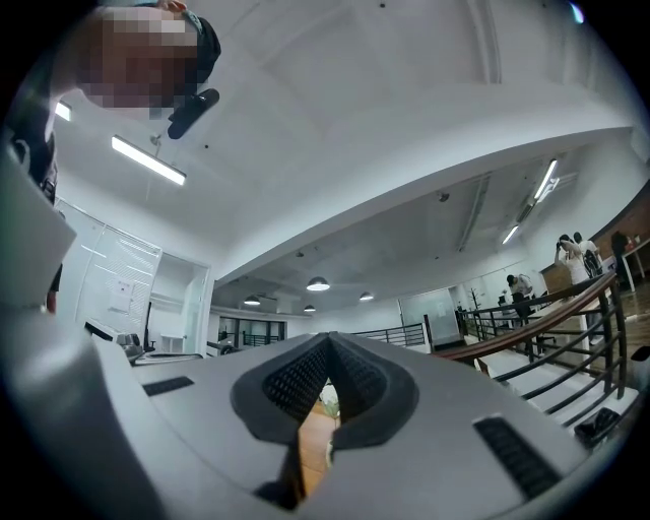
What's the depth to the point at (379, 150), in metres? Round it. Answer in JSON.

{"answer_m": 1.3}

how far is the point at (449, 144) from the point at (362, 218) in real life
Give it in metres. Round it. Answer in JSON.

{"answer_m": 1.0}

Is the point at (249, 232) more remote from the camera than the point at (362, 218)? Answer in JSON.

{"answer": true}

